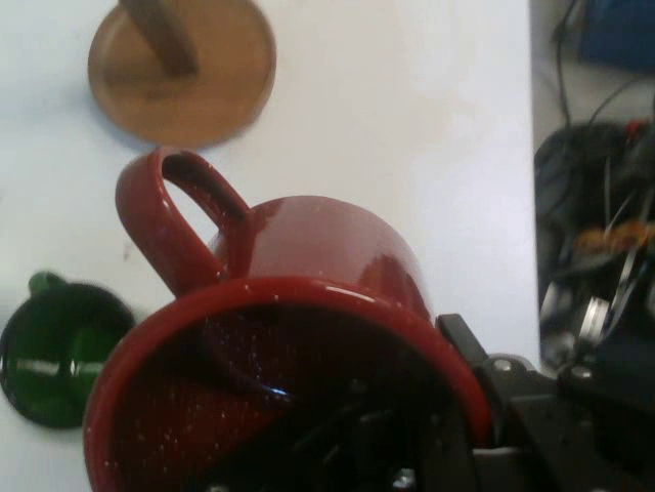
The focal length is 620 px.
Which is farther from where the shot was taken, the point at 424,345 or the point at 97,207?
the point at 97,207

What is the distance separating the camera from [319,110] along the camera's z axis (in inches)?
19.38

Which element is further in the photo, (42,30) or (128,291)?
(42,30)

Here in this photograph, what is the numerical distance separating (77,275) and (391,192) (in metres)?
0.249

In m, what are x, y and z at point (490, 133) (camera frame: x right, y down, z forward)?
(0.125, -0.086, 0.478)

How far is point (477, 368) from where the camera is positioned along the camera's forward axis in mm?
141

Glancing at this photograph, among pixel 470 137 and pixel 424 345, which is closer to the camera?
pixel 424 345

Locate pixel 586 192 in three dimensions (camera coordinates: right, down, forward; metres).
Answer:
(0.363, -0.074, 0.876)

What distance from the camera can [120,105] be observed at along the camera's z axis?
48.9 centimetres

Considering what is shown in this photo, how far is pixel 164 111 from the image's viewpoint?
1.613ft

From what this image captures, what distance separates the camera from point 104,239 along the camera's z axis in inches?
18.98

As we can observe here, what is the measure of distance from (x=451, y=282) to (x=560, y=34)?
835 millimetres

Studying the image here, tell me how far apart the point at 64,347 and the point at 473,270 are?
0.297 metres

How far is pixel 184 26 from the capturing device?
0.506 meters

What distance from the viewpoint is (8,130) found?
50.8 cm

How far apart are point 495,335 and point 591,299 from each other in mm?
342

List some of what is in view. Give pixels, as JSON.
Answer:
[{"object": "mug", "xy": [296, 349]}]

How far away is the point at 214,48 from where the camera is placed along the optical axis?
19.75 inches
